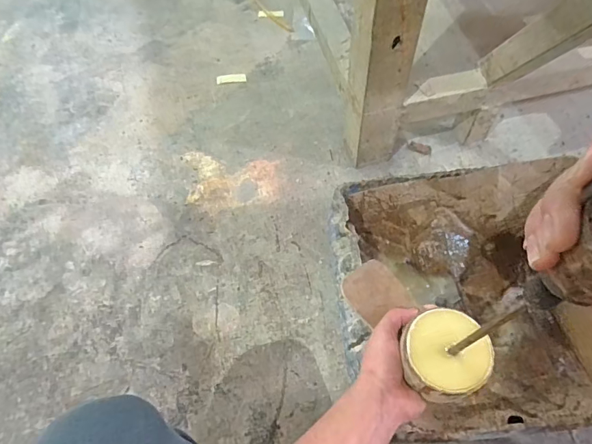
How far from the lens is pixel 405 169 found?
82.1 centimetres

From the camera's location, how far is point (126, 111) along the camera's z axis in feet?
3.05

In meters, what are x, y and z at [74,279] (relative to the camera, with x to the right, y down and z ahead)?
(-0.391, 0.101, 0.739)

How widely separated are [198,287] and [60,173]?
40.0cm

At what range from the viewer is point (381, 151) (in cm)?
80.7

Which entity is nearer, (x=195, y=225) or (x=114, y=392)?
(x=114, y=392)

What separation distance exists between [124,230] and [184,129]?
0.26 m

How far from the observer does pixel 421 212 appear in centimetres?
69.1

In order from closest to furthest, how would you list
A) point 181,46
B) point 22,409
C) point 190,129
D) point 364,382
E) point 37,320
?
point 364,382, point 22,409, point 37,320, point 190,129, point 181,46

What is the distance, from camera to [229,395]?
0.63 meters

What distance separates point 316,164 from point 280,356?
379mm

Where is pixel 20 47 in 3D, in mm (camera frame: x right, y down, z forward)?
(-697, -442, 1060)

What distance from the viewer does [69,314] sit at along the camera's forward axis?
27.83 inches

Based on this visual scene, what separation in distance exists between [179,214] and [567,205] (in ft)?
2.33

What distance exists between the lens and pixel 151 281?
0.73 meters

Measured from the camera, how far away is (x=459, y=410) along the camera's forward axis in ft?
1.91

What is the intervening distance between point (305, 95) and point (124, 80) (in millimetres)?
428

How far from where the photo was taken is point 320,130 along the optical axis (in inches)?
34.80

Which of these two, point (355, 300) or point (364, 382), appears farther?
point (355, 300)

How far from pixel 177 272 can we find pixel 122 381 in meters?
0.19

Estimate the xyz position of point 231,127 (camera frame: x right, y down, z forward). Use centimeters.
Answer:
(-13.9, -20.3, 89.8)

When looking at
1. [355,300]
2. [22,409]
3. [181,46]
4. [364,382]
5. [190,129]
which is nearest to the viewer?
[364,382]

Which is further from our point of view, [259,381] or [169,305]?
[169,305]
